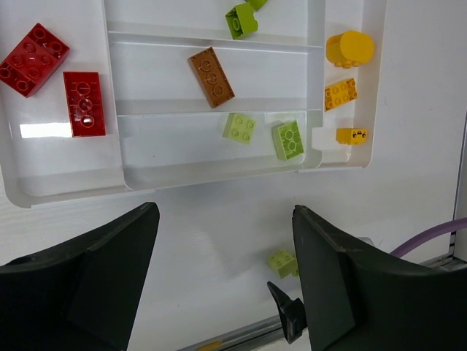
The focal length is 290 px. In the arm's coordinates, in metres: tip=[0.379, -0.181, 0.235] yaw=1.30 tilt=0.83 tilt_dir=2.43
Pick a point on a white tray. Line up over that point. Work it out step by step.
White tray: pixel (166, 142)
Where the gripper would land: (153, 167)
Gap right in the image ≈ 0.015 m
Gap up in the image ≈ 0.030 m
Image right, in the arm's axes = (cos(yaw), sin(yaw)) = (cos(1.30), sin(1.30)) = (0.267, 0.964)
Image up, in the arm's axes = (-sin(yaw), cos(yaw)) = (-0.964, 0.267)
Move = gap right × image right + gap up × image up = 0.015 × (0.267, 0.964) + 0.030 × (-0.964, 0.267) = (-0.025, 0.022) m
New position = tip + move = (0.379, -0.181) + (-0.025, 0.022) = (0.354, -0.159) m
Distance to move = √((-0.025)² + 0.022²) = 0.033 m
Lined up before moving (within 0.02 m)? 0.033 ≥ 0.02, so no
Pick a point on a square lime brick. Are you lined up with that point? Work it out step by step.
Square lime brick: pixel (238, 129)
Where the gripper would land: (153, 167)
Gap right in the image ≈ 0.101 m
Gap up in the image ≈ 0.046 m
Image right, in the arm's axes = (cos(yaw), sin(yaw)) = (cos(1.30), sin(1.30)) = (0.267, 0.964)
Image up, in the arm's axes = (-sin(yaw), cos(yaw)) = (-0.964, 0.267)
Move = gap right × image right + gap up × image up = 0.101 × (0.267, 0.964) + 0.046 × (-0.964, 0.267) = (-0.017, 0.110) m
New position = tip + move = (0.379, -0.181) + (-0.017, 0.110) = (0.362, -0.071) m
Distance to move = √((-0.017)² + 0.110²) = 0.111 m
Lined up (within 0.02 m)? 0.111 ≥ 0.02, so no
